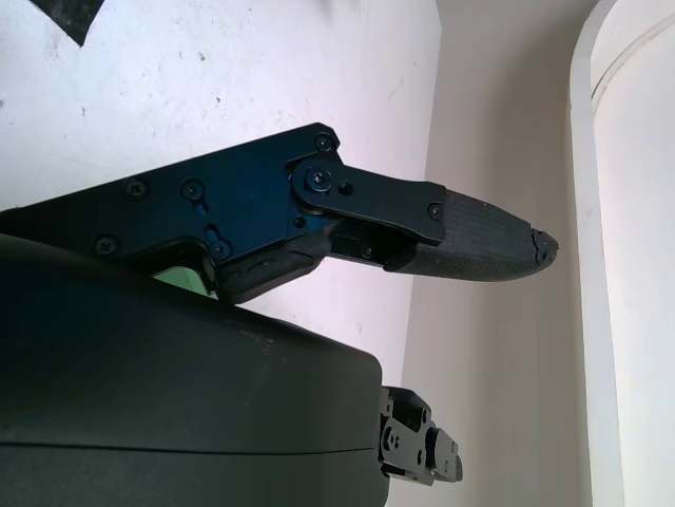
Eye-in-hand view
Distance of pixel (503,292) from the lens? Depth: 811 millimeters.
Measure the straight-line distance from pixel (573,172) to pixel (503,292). It comes to 254 millimeters.
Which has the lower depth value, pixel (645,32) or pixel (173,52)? Going with pixel (173,52).
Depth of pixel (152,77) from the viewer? 225 millimeters.
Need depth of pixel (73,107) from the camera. Around 185 millimeters.
